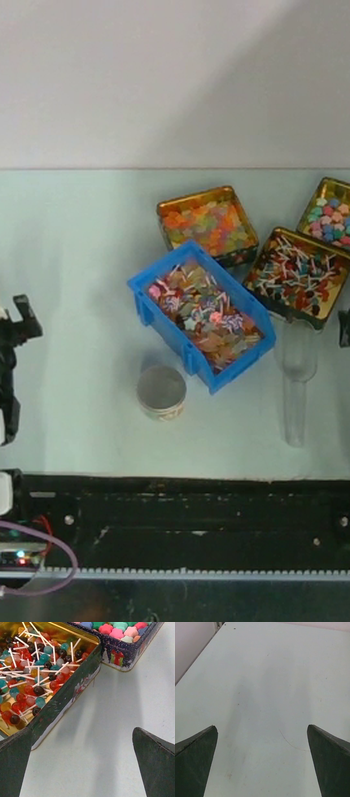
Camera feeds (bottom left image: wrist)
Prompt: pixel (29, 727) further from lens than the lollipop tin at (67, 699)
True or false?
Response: False.

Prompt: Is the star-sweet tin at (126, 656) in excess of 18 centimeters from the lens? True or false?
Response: True.

